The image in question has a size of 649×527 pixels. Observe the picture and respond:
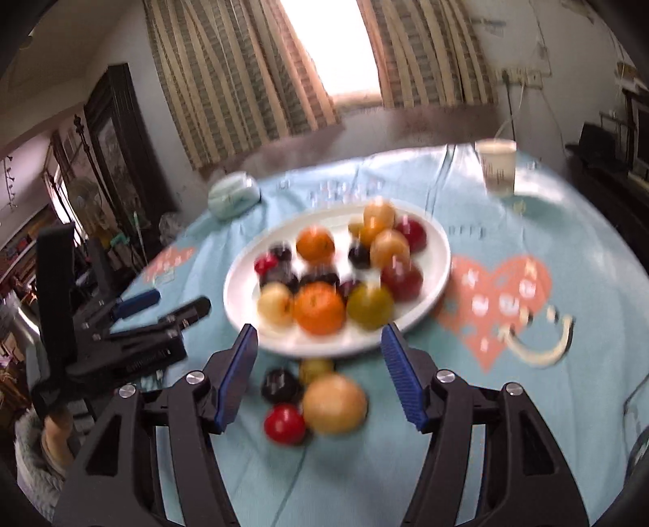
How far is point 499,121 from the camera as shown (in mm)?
729

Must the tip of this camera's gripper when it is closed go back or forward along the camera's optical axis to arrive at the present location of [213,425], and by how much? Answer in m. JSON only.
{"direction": "back", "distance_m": 0.069}

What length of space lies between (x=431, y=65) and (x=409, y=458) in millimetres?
998

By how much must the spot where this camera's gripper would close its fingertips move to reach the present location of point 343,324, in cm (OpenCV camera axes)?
(1.9, 1.8, 9.5)

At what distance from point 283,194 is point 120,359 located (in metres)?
0.520

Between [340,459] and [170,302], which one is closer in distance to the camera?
[340,459]

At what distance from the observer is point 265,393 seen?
17.0 cm

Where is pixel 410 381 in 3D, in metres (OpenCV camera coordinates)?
(0.032, 0.042, 0.078)

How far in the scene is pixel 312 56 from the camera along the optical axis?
800mm

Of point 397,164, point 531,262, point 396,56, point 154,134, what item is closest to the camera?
point 531,262

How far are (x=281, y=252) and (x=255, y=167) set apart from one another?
108.1 cm

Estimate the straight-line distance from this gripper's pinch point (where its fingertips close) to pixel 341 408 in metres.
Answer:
0.058

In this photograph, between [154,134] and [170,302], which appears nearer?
[170,302]

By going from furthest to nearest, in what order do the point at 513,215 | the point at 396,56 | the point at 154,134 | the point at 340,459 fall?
the point at 154,134, the point at 396,56, the point at 513,215, the point at 340,459

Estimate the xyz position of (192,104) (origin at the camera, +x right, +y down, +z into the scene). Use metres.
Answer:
(-0.670, -0.832, 0.967)

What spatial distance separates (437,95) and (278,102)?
0.615 meters

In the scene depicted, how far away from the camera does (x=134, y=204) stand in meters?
1.350

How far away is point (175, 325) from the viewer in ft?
0.469

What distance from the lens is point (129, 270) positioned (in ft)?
7.094

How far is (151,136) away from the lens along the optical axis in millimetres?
1220

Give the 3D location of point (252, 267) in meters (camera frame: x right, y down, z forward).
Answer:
(-0.092, 0.003, 0.326)

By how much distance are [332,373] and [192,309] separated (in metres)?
0.120

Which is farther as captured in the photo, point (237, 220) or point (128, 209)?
point (128, 209)

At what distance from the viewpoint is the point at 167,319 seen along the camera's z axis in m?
0.149

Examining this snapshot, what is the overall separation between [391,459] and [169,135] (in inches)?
68.54

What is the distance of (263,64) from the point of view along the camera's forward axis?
29.33 inches

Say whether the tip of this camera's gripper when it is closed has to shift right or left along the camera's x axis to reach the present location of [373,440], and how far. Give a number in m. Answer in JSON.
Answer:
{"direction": "right", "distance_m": 0.035}
